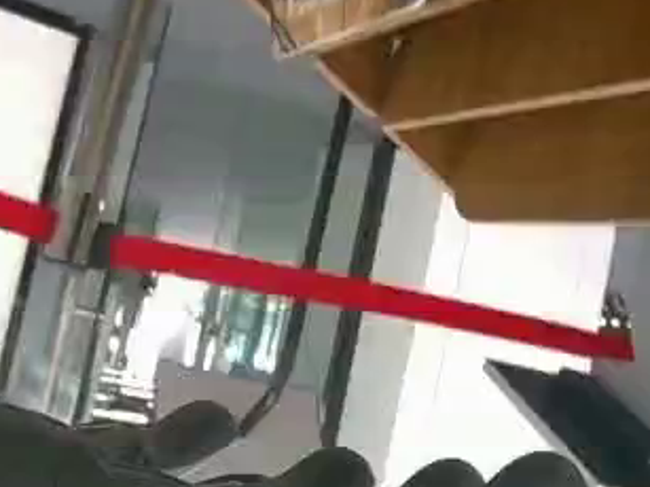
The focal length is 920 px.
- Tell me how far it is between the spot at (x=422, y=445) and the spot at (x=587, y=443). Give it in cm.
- 211.7 centimetres
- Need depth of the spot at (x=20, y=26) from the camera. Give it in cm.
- 282.8 centimetres
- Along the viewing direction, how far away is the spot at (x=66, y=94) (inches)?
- 113.9 inches
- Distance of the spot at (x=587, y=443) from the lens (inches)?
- 46.6 inches
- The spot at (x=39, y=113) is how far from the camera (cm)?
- 285.3 centimetres
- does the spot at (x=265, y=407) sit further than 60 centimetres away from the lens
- yes
